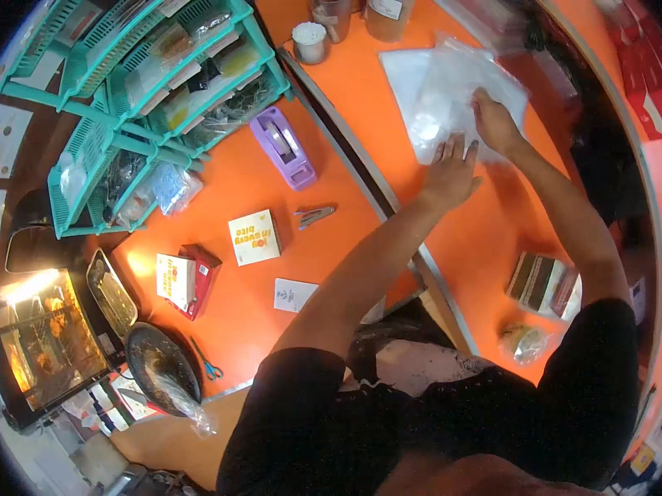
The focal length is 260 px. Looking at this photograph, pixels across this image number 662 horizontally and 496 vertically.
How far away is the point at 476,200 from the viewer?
484 mm

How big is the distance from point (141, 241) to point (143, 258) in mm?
60

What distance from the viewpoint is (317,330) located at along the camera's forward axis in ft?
0.905

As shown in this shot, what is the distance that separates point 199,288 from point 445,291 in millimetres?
583

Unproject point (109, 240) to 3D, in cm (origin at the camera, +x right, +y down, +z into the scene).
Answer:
(-86.3, -3.4, 70.7)

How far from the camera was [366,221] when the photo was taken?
0.590 meters

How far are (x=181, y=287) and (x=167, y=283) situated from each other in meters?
0.052

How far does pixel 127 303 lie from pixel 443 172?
1046 millimetres

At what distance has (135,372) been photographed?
64.8 centimetres

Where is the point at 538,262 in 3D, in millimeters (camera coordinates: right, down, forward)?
(434, 29, 402)

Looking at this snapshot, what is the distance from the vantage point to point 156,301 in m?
0.710

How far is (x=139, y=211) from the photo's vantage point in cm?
57.4

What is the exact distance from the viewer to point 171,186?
1.794 feet

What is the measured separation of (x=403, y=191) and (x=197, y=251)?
517mm

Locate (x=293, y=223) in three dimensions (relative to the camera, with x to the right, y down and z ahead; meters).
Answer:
(-0.091, -0.059, 0.613)

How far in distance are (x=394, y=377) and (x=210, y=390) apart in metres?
0.674

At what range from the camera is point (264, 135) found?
519 mm

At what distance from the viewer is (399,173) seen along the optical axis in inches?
18.73
